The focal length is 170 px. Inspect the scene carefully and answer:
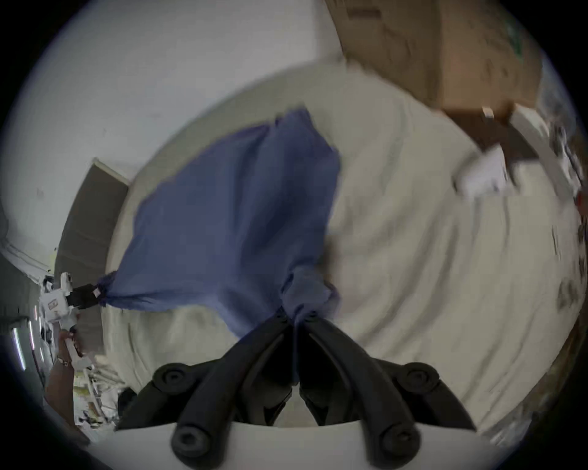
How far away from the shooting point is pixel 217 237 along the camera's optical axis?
0.22m

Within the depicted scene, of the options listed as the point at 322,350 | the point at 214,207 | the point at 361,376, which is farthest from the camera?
the point at 214,207

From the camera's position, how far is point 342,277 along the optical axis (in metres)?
0.17

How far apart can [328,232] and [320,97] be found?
0.29 m

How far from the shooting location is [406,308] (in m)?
0.13

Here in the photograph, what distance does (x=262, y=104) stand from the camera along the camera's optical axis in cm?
35.2

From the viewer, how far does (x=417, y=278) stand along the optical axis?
0.446ft

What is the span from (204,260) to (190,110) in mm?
849

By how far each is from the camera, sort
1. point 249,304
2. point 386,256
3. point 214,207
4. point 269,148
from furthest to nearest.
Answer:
point 214,207, point 269,148, point 249,304, point 386,256

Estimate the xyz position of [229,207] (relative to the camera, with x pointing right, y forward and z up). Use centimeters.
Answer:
(-8.7, 22.3, 3.8)

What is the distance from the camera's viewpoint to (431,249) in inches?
5.45

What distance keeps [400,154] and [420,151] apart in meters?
0.03

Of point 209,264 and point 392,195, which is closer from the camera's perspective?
point 392,195

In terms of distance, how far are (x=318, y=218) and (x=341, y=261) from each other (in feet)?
0.17

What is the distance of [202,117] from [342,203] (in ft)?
2.23

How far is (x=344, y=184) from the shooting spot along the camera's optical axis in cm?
19.9

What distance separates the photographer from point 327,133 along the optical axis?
236mm

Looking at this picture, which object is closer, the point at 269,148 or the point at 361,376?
the point at 361,376

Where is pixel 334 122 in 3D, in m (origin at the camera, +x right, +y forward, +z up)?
(0.066, 0.240, 0.184)

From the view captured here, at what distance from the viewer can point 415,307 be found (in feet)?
0.42

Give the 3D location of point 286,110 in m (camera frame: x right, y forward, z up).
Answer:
(-0.015, 0.301, 0.259)

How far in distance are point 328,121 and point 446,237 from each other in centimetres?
24.2

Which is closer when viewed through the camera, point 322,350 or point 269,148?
point 322,350
